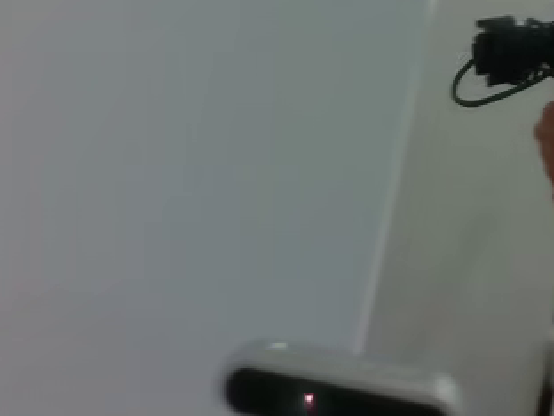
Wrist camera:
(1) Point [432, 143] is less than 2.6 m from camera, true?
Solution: Yes
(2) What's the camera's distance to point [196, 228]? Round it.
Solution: ~0.8 m
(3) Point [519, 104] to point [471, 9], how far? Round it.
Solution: ~0.2 m
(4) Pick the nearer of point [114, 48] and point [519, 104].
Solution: Point [114, 48]
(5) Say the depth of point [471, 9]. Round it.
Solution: ~1.8 m
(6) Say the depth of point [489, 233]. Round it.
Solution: ~1.7 m
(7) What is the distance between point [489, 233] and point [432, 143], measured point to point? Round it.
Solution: ~0.2 m
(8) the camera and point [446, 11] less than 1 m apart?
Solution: No
